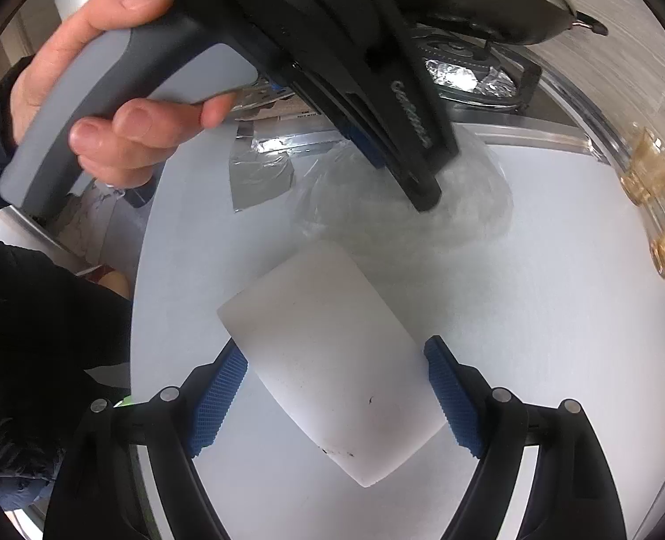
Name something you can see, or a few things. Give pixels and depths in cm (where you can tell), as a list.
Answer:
- flat silver foil scrap (261, 181): 19.1 cm
- crumpled clear plastic bag (468, 208)
- white tabletop (534, 296): 14.1 cm
- white rectangular foam block (331, 376): 10.0 cm

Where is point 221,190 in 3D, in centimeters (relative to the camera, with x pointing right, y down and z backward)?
(-8.5, -6.1, -19.2)

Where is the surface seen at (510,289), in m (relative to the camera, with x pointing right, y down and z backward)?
(0.111, 0.012, -0.144)

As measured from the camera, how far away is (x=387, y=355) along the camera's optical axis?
0.338 feet

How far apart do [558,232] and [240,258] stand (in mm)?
236

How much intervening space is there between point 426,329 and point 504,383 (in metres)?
0.059

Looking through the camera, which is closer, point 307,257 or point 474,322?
point 307,257

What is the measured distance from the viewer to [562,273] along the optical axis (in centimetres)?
14.5

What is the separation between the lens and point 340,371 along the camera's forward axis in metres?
0.101

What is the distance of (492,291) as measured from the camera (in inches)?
5.72

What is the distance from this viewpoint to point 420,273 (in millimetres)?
153

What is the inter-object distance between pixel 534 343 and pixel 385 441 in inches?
4.33

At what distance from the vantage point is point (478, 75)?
8.45 inches

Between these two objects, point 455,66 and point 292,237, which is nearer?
point 292,237

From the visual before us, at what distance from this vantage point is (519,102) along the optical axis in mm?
214

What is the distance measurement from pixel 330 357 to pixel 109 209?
6.938 feet

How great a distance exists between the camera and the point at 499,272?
0.150 m

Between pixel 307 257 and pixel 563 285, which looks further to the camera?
pixel 563 285
